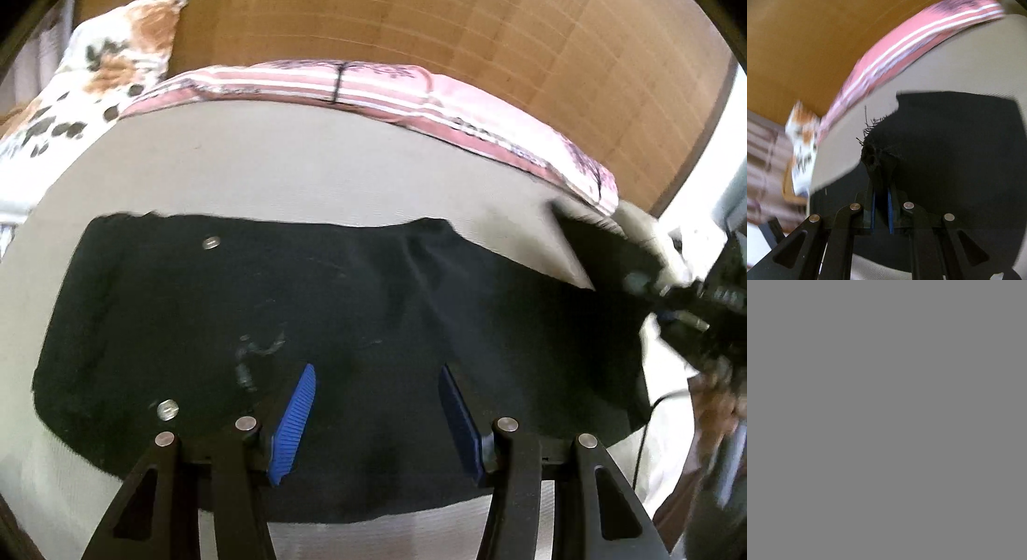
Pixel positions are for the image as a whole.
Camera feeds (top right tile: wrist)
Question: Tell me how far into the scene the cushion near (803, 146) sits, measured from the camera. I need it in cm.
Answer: I'd estimate 83.6 centimetres.

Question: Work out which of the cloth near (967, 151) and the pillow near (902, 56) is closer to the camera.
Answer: The cloth is nearer.

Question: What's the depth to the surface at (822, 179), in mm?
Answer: The camera is 496 millimetres from the surface at (822, 179).

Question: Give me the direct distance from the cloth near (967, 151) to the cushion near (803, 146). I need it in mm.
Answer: That's roughly 991 millimetres.

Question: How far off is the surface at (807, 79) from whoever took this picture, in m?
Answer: Its depth is about 0.573 metres.

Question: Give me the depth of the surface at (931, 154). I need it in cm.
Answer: The surface at (931, 154) sits about 20.0 centimetres away.

